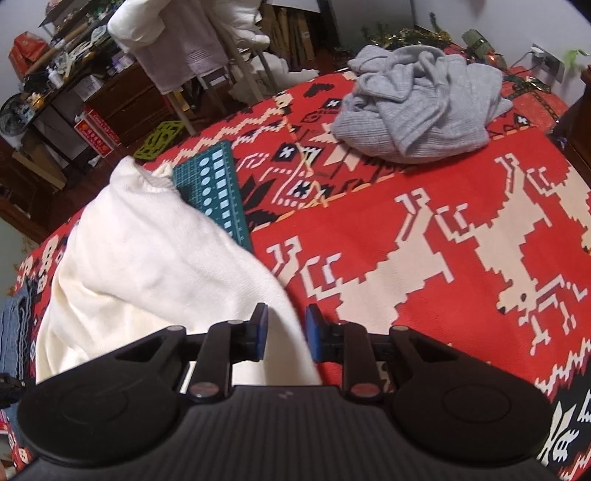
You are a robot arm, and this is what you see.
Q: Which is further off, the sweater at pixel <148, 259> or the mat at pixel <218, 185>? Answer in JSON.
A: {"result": "mat"}
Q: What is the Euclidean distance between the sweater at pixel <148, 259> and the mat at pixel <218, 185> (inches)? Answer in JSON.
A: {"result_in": 4.7}
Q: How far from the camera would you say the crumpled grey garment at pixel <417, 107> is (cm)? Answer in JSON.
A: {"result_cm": 18.8}
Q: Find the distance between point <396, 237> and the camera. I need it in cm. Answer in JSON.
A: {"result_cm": 19.5}
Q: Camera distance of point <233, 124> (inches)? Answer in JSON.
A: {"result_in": 13.4}
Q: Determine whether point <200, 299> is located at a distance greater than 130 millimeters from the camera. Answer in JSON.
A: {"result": true}
